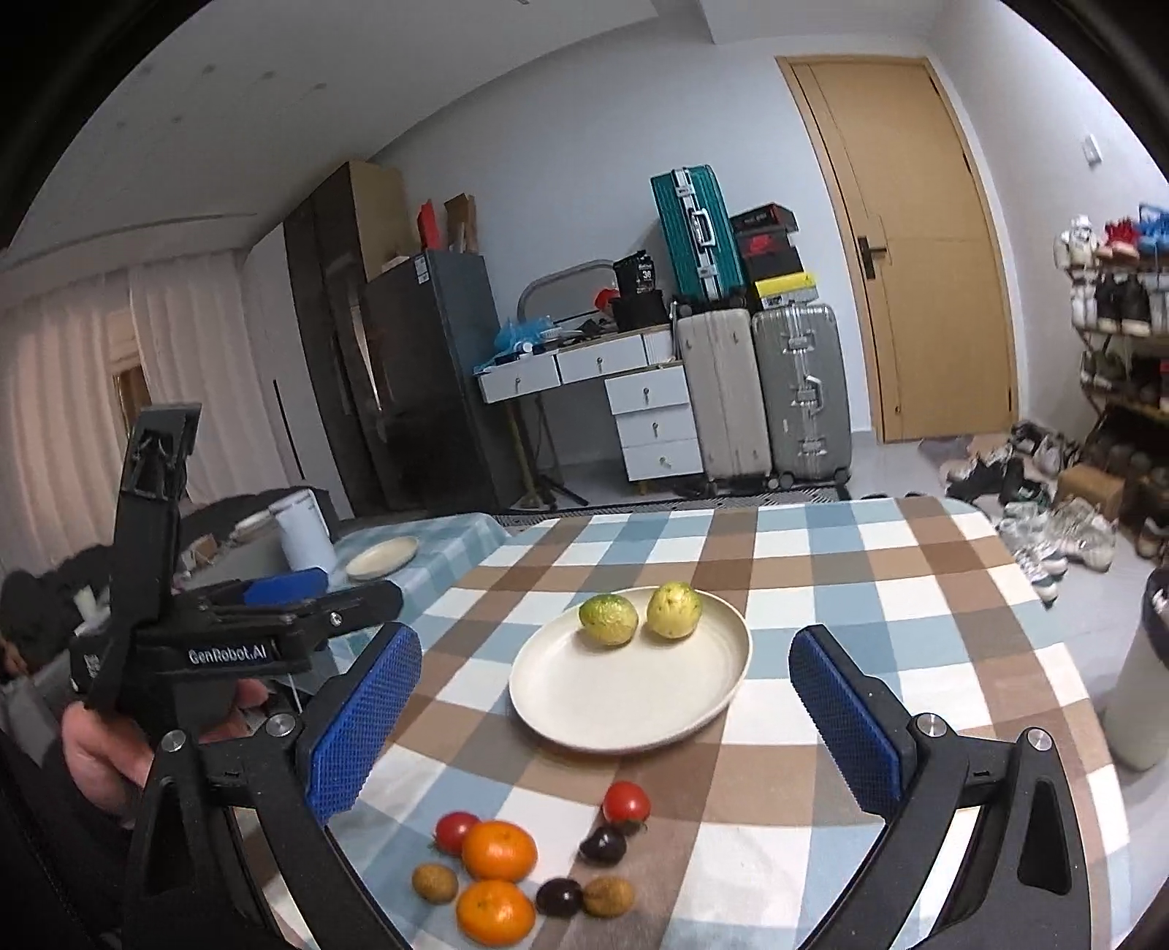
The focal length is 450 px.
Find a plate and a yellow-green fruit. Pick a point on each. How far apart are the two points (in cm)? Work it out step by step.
Plate: pixel (643, 694), depth ≈ 33.0 cm
Yellow-green fruit: pixel (676, 605), depth ≈ 36.6 cm
Gap in the image plane ≈ 7.1 cm
Depth gap = 36.6 - 33.0 = 3.6 cm
Straight-line distance = sqrt(gap in the image plane^2 + depth gap^2) = sqrt(7.1^2 + 3.6^2) = 8.0 cm
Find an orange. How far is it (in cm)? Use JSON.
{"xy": [497, 849], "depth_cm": 18.5}
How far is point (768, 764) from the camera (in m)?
0.24
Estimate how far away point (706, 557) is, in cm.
51.9
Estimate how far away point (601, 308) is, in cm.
203.0
